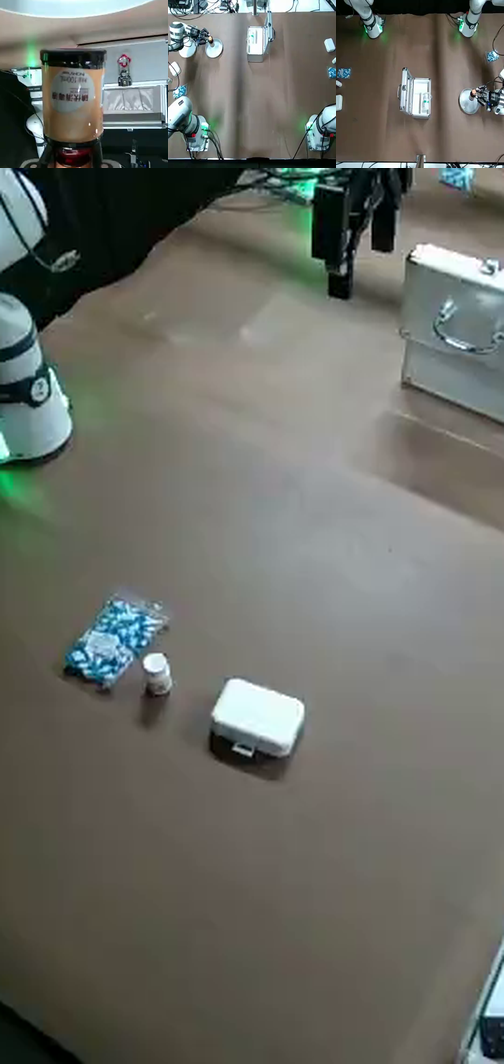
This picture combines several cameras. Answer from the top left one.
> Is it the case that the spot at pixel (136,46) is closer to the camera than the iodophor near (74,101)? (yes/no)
no
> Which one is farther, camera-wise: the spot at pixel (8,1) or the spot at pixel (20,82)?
spot at pixel (20,82)
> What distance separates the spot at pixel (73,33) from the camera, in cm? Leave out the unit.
39.0
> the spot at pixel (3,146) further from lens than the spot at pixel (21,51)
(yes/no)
yes
